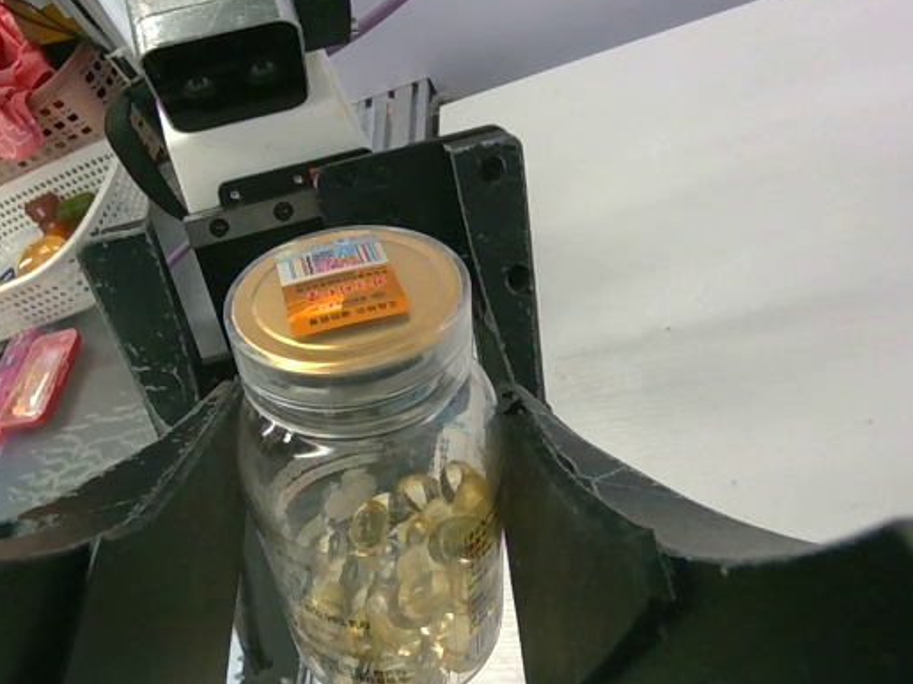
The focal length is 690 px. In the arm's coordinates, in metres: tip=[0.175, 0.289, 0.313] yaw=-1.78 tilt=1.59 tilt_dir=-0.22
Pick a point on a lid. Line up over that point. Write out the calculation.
Lid: at (383, 349)
Where the gripper would land: (378, 395)
Error right in the picture ≈ 0.017 m
Error up in the picture ≈ -0.019 m (measured parallel to the ground, though from here the point appears above the landing spot)
Picture right, in the arm's axes = (cos(yaw), sin(yaw)) = (cos(-1.78), sin(-1.78)) = (-0.208, -0.978)
Picture up, in the arm's axes = (-sin(yaw), cos(yaw)) = (0.978, -0.208)
Move = error right × picture right + error up × picture up = 0.017 × (-0.208, -0.978) + (-0.019) × (0.978, -0.208) = (-0.022, -0.013) m
New position = tip + move = (0.175, 0.289) + (-0.022, -0.013) = (0.153, 0.276) m
Distance to move = √((-0.022)² + (-0.013)²) = 0.026 m
Lined up to begin with (within 0.02 m)? 0.026 ≥ 0.02, so no
